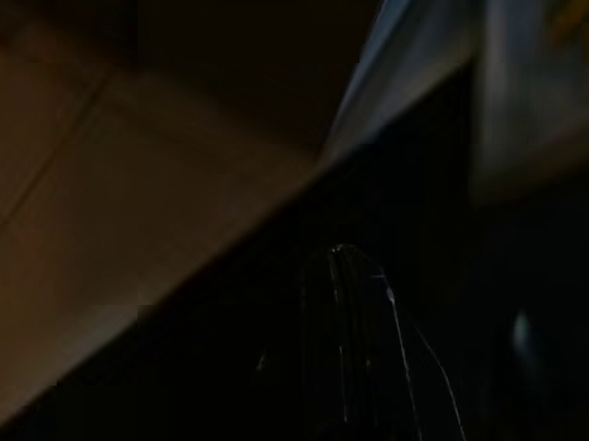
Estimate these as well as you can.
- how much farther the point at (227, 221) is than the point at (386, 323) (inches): 23.5
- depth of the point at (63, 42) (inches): 28.4
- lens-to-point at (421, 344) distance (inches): 3.0
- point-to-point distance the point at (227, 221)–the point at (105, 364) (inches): 9.5
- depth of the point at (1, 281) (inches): 26.0
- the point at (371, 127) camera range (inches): 27.7
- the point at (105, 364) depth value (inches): 25.6
